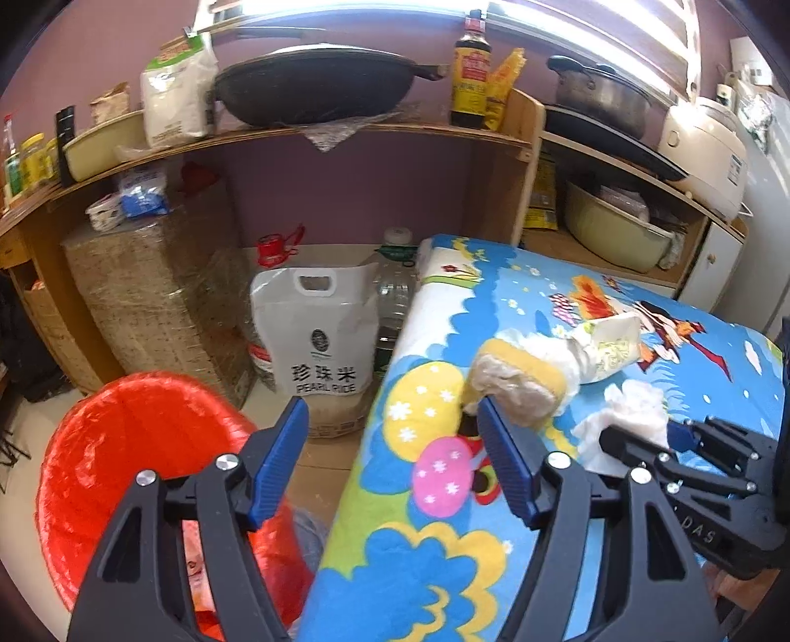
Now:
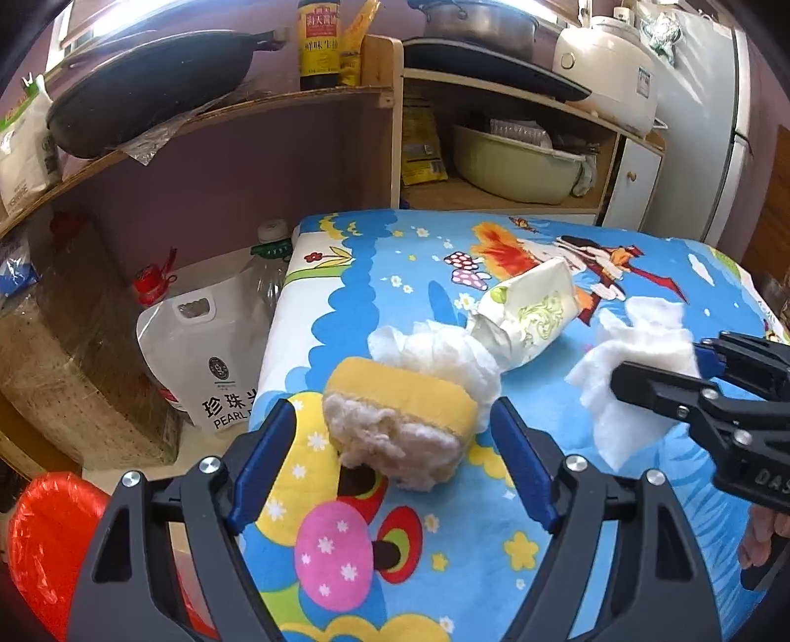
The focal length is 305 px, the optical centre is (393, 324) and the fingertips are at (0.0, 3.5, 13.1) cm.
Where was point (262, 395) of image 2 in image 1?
[404, 357]
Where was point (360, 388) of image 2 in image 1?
[503, 355]
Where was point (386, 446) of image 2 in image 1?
[512, 392]
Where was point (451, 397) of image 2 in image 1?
[555, 375]
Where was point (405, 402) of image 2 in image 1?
[529, 369]
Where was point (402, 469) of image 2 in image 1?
[510, 418]
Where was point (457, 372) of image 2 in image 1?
[558, 364]
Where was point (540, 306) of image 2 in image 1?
[613, 345]
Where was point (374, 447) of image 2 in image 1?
[504, 392]
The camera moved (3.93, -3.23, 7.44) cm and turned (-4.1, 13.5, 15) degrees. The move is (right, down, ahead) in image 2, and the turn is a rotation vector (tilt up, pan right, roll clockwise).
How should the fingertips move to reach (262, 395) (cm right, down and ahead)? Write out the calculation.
In image 1: (404, 357)
Lens distortion: too large to triangulate
Depth by eye ≈ 17.9 cm
Right of the camera ≈ -8.4 cm
Down from the camera ≈ 4.5 cm
Offset = (right, down, depth) - fingertips = (-8.4, 4.5, 17.9) - (0.0, 3.5, 13.1) = (-8.4, 1.0, 4.8) cm
Between the fingers? no
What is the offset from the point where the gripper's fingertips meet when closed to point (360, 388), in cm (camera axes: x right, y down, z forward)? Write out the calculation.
In image 1: (503, 355)
Lens distortion: small
Without the rotation = (503, 355) rotated by (4.1, -13.5, -15) degrees = (429, 313)
Disparity in y = 313 - 388 = -75 px
Pixels from centre = 313 - 324 = -11 px
Depth = (focal length · move down - pixels from centre · move ahead) / disparity = (305 · (-3.23) - (-11) · 7.44) / (-75) = (-985.15 - (-81.84)) / (-75) = -903.31 / (-75) = 12.0 cm
Right of the camera = (x - centre x) · depth / focal length = (360 - 393) · 12.0 / 305 = -1.3 cm
Down from the camera = (y - centre y) · depth / focal length = (388 - 324) · 12.0 / 305 = 2.5 cm
Offset = (right, down, depth) - fingertips = (-1.3, 2.5, 12.0) - (0.0, 3.5, 13.1) = (-1.3, -1.0, -1.1) cm
Between the fingers? maybe
